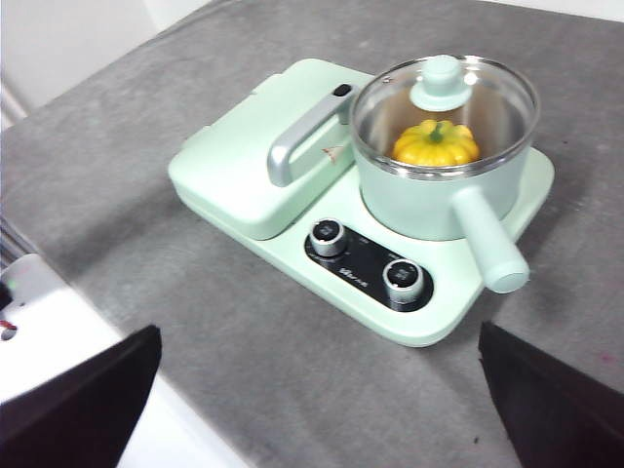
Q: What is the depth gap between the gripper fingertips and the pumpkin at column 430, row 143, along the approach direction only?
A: 31.1 centimeters.
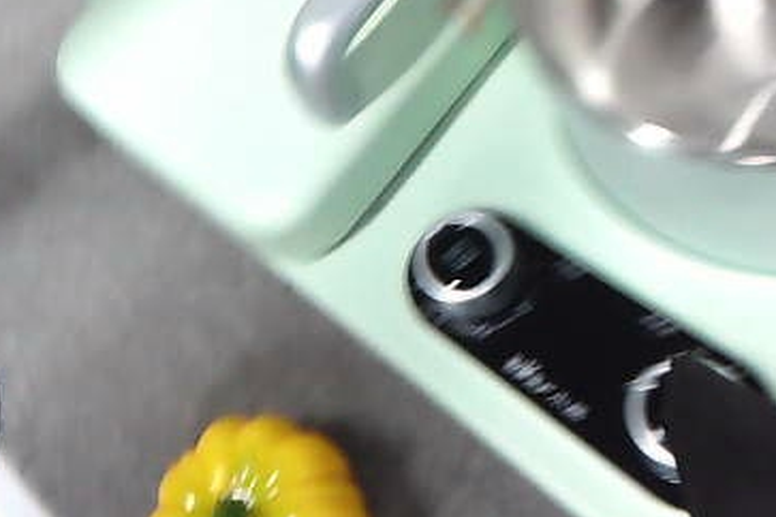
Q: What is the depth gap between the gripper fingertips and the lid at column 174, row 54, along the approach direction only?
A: 28.1 centimeters.
